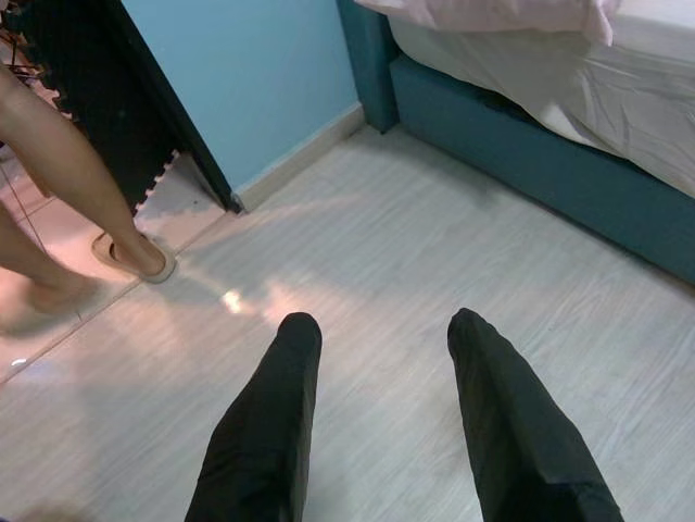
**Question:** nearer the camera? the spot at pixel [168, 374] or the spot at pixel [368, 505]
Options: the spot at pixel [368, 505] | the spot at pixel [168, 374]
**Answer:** the spot at pixel [368, 505]

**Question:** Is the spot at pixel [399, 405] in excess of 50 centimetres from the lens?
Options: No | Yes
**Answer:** Yes

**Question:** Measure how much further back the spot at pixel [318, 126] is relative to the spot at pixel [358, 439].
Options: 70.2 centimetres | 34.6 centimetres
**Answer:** 34.6 centimetres

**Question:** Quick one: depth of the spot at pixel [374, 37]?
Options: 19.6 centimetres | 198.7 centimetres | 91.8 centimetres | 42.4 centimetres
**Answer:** 91.8 centimetres

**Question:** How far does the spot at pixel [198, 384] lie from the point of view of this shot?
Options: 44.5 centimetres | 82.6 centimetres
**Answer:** 82.6 centimetres

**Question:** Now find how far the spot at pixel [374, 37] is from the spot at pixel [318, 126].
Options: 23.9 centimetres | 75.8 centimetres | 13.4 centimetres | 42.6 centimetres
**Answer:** 23.9 centimetres

